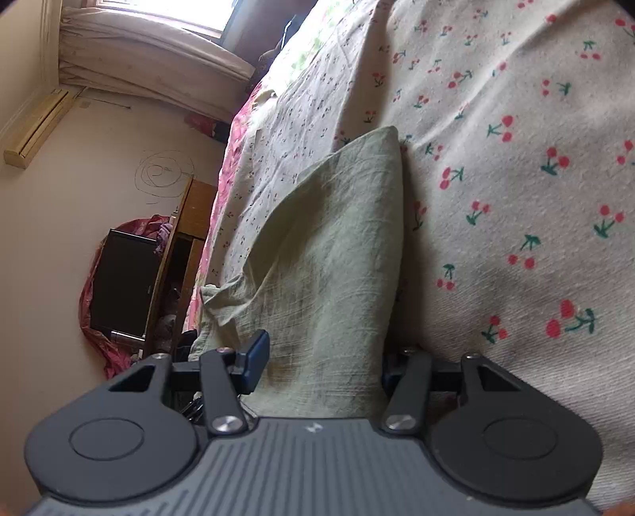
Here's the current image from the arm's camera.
camera to the spot at 326,96 distance pls
Measure in meters. Digits only. -> 0.312
depth from camera for the spot at 276,91
Measure in meters. Digits only. -> 0.594
I need to know which is nearer the camera, the spot at 343,27 or the spot at 178,174. -> spot at 343,27
hey which is further back, the spot at 146,370 or the spot at 132,280 -> spot at 132,280
Give me the range from the camera to the spot at 481,329. Measure in meters. Digits only. -> 0.092
From the spot at 276,91, how far is the spot at 146,370? Measure in meters. Digits only. -> 0.677
